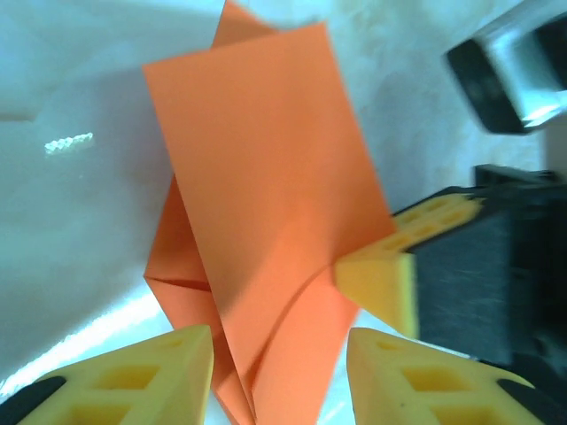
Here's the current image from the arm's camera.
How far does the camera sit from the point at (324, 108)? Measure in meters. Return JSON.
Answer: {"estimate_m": 0.127}
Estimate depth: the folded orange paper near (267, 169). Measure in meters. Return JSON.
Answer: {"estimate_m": 0.127}
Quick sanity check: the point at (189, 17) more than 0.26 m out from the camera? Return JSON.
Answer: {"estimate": false}
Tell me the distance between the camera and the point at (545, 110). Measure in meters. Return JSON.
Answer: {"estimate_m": 0.114}
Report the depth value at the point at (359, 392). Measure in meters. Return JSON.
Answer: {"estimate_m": 0.082}
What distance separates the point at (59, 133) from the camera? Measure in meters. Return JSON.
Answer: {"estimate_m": 0.090}
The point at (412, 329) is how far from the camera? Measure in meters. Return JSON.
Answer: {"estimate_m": 0.121}
